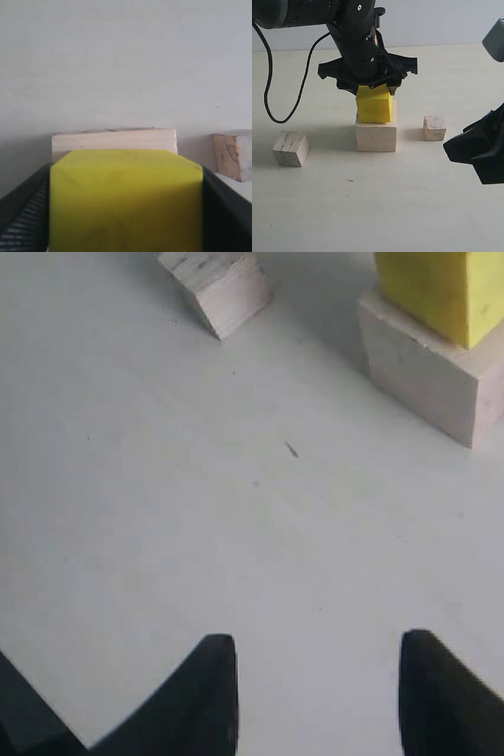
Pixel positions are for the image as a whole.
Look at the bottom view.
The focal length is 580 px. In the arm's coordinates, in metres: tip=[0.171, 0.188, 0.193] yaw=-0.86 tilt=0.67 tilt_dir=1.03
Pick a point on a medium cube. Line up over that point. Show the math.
Medium cube: at (217, 287)
Spot straight below the gripper: (396, 679)
Gap right in the image ~ -0.110 m
Gap up in the image ~ 0.248 m
Image right, in the arm's axes = (cos(yaw), sin(yaw)) = (cos(-0.86), sin(-0.86)) = (0.652, -0.758)
Image up, in the arm's axes = (-sin(yaw), cos(yaw)) = (0.758, 0.652)
Move = gap right * image right + gap up * image up = -0.110 * (0.652, -0.758) + 0.248 * (0.758, 0.652) = (0.116, 0.245) m
New position = tip + move = (0.171, 0.188) + (0.116, 0.245) = (0.287, 0.433) m
Length of the move = sqrt(0.116**2 + 0.245**2) = 0.271 m
Lined up to begin with (within 0.02 m)? 0.271 >= 0.02, so no
